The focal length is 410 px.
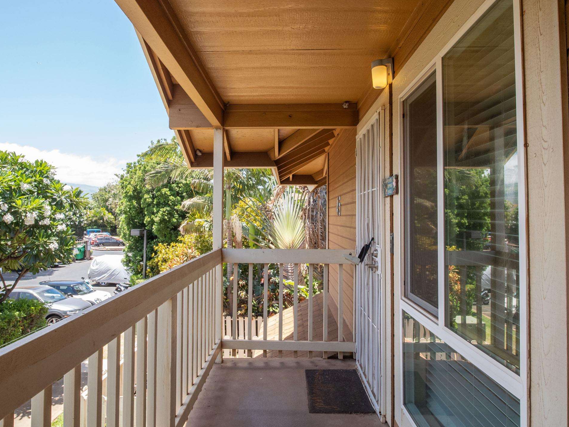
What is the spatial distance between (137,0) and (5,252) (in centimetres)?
725

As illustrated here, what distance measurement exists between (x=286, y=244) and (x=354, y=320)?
547 centimetres

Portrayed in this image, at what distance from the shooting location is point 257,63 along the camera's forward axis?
2.74m

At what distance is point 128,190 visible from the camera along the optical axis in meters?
28.1

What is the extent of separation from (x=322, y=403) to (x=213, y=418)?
2.49 ft

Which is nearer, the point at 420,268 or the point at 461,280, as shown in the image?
the point at 461,280

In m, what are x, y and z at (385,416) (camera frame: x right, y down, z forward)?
(0.62, 1.26, 2.59)

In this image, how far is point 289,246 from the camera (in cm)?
912

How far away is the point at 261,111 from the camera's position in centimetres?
375

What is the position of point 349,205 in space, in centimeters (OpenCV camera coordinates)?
(71, -9, 451)

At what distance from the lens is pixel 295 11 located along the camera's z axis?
2.05 metres

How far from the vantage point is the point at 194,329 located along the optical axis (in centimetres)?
270

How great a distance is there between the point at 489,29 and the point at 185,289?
6.35 feet

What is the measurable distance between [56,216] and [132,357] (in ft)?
24.7

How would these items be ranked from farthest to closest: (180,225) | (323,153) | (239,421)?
(180,225) → (323,153) → (239,421)

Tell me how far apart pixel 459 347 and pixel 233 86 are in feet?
8.20

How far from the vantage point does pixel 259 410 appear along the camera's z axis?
2.74 meters

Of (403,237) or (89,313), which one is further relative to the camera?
(403,237)

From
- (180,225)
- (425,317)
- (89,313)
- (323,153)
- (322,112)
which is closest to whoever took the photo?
(89,313)

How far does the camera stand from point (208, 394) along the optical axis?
295 centimetres

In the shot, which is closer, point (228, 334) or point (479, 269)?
point (479, 269)

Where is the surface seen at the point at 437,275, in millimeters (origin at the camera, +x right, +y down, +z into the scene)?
(662, 268, 1807)

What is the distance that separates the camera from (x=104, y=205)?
4918cm
